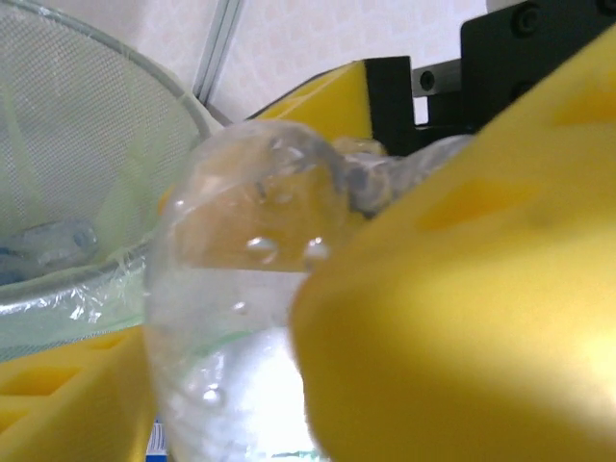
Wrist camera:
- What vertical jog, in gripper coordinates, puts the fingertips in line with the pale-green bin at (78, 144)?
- down 2.6 cm
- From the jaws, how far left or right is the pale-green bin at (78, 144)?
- left 21.0 cm
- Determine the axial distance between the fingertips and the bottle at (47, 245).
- 26.0 cm
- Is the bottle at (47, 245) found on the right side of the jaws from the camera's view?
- no
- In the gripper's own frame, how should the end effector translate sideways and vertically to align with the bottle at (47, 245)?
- left 27.9 cm, down 13.6 cm
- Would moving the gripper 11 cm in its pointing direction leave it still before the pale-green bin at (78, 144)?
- yes
